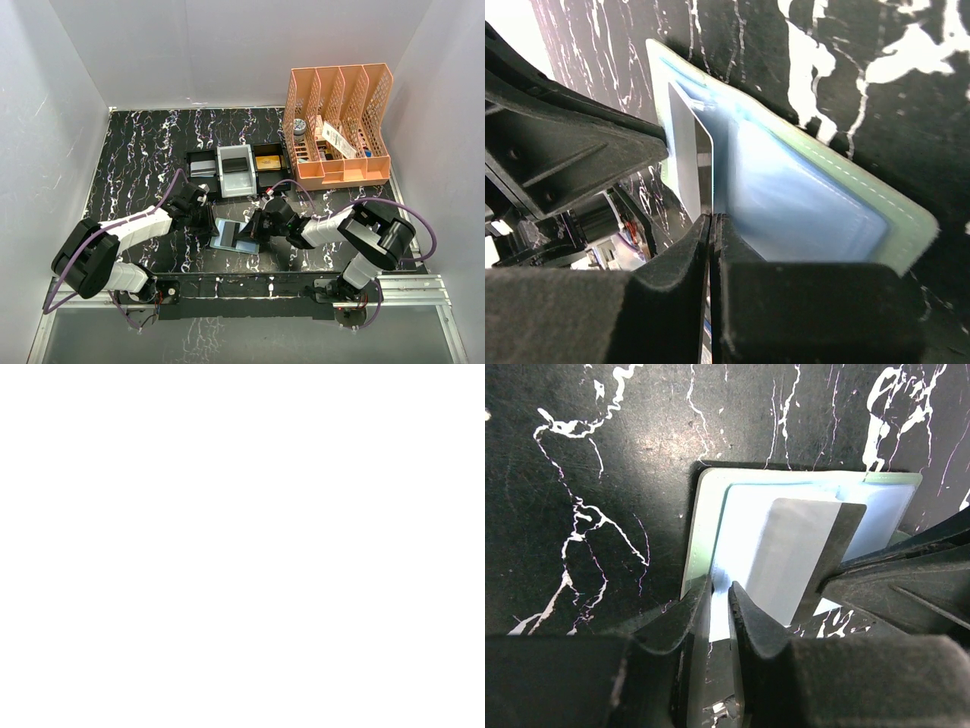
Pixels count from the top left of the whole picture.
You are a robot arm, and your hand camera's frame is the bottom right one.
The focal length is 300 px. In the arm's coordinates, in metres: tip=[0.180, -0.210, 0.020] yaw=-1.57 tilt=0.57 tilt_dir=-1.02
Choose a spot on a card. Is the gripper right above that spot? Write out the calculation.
Card: pixel (803, 554)
Where the gripper would land: (716, 584)
Offset right in the picture ≈ 0.050 m
Offset up in the picture ≈ 0.006 m
Picture right, in the arm's axes = (cos(yaw), sin(yaw)) = (cos(-1.57), sin(-1.57)) = (0.001, -1.000)
Picture up, in the arm's axes = (-sin(yaw), cos(yaw)) = (1.000, 0.001)
Move = offset right × picture right + offset up × picture up = 0.050 × (0.001, -1.000) + 0.006 × (1.000, 0.001) = (0.006, -0.050) m
Goal = tip + move = (0.180, -0.210) + (0.006, -0.050) = (0.186, -0.260) m
Length of the move = √(0.006² + (-0.050)²) = 0.050 m
Lined up (within 0.02 m)? 0.050 ≥ 0.02, so no
